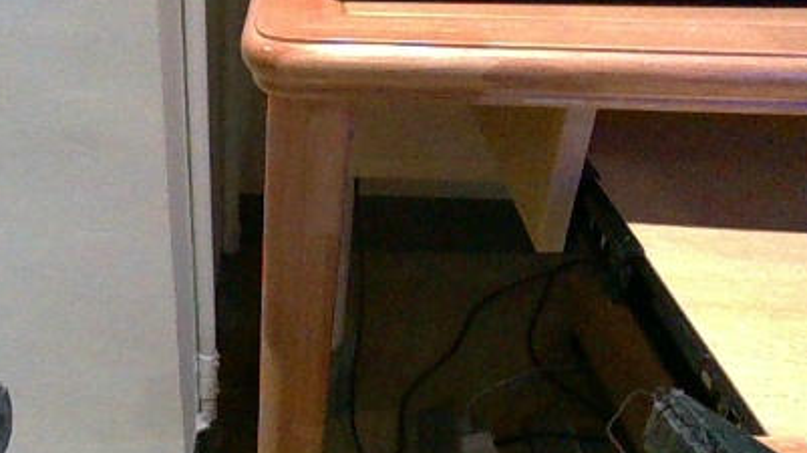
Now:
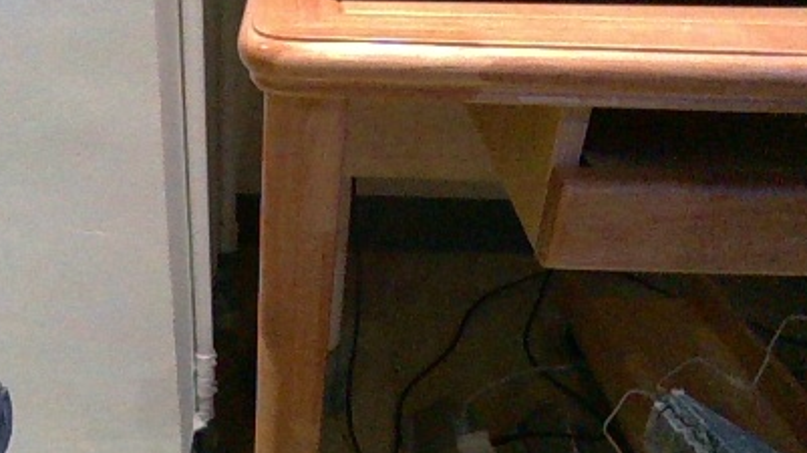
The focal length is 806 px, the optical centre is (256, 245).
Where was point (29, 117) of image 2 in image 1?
[31, 118]
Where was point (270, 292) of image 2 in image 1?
[273, 294]
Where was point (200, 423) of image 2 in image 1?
[203, 424]
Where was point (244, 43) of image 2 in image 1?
[247, 44]
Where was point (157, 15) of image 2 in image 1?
[160, 15]
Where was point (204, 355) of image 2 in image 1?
[206, 356]
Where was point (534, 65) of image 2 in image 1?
[538, 66]
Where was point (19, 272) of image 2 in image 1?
[21, 273]
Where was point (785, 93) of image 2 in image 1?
[791, 94]
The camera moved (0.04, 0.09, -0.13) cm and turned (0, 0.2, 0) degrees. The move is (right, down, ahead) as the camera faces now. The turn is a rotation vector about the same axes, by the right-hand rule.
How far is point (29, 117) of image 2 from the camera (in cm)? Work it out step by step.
Match in image 1: (31, 118)
Lens distortion: small
Corrected for the turn = (31, 118) rotated by (0, -0.2, 0) degrees = (28, 118)
Parallax in x = 28 − 29 = -1 px, too small to triangulate
Depth ≈ 69.4 cm
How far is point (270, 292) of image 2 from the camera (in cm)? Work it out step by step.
Match in image 1: (273, 294)
Lens distortion: small
Corrected for the turn = (273, 294) rotated by (0, -0.2, 0) degrees = (270, 294)
Parallax in y = 294 − 292 = 2 px, too small to triangulate
Depth ≈ 42.7 cm
